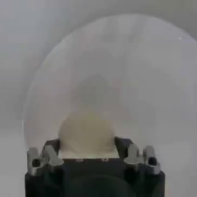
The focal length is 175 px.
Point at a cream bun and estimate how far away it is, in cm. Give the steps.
Pixel: (87, 134)
Opposite edges: (58, 135), (114, 135)
Size in the image = 114 - 58 = 56 px
Real size ≈ 6.3 cm
Depth = focal length * real size / size in the image = 175 * 6.3 / 56 = 19.7 cm
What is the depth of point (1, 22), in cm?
24.6
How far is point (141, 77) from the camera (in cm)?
26.4
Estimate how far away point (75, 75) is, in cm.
24.9
